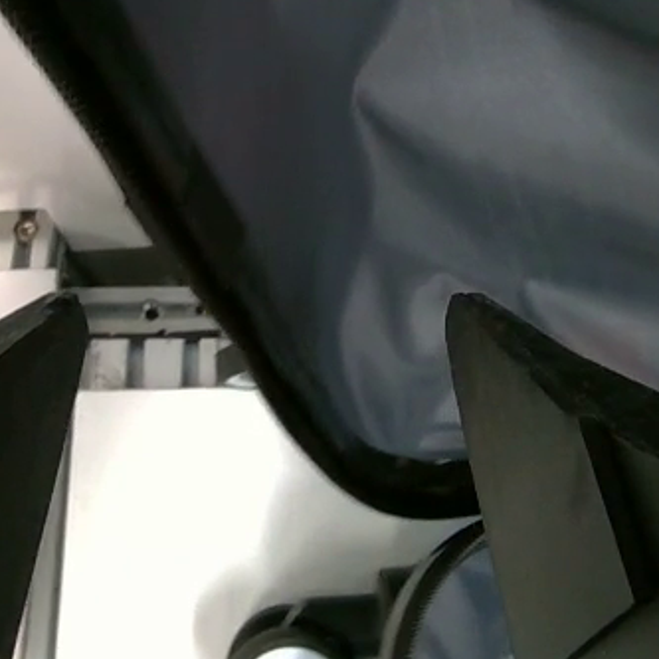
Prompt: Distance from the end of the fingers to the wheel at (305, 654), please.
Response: Something like 22.6 cm.

